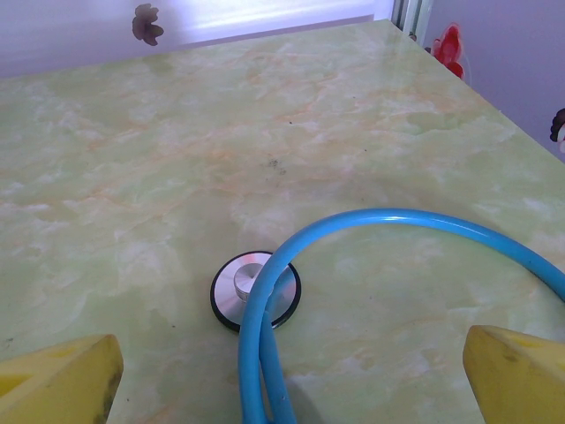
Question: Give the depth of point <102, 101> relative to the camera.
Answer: ~12.5 inches

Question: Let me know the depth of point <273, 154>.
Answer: ~9.9 inches

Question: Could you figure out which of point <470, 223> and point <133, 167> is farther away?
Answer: Point <133, 167>

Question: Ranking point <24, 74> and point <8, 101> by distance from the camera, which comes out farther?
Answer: Point <24, 74>

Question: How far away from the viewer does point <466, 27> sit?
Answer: ~14.8 inches

